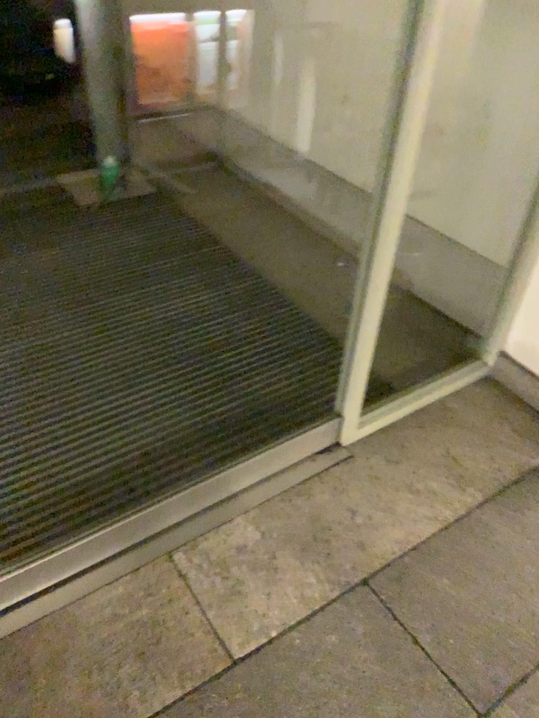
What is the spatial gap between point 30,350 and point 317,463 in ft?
3.45

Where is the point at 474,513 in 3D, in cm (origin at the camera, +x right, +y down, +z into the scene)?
(55, 44, 162)

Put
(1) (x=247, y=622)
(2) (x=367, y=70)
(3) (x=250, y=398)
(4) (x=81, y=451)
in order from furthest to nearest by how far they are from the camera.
(2) (x=367, y=70) → (3) (x=250, y=398) → (4) (x=81, y=451) → (1) (x=247, y=622)

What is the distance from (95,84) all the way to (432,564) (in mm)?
2505

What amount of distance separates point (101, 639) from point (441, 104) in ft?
4.45

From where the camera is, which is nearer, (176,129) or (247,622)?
(247,622)

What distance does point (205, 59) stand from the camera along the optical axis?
3.39 meters

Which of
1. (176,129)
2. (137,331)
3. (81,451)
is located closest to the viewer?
(81,451)

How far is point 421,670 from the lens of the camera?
1.27 meters

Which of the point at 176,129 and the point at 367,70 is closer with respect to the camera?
the point at 367,70

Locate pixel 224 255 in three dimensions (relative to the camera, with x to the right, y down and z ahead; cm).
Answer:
(-19, -42, 261)

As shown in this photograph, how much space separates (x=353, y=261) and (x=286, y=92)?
35.8 inches

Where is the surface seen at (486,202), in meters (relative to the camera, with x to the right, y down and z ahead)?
(0.74, -0.51, 2.06)

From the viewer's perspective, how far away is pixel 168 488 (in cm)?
155

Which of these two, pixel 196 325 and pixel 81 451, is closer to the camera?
pixel 81 451

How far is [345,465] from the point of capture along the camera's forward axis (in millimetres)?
1717

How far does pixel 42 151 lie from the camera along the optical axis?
3404 mm

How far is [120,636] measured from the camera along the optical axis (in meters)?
1.29

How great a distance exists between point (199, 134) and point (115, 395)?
224 cm

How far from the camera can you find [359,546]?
4.93 ft

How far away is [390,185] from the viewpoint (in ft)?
4.31

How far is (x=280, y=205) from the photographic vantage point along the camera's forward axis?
9.94 feet

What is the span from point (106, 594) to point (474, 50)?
6.31 ft
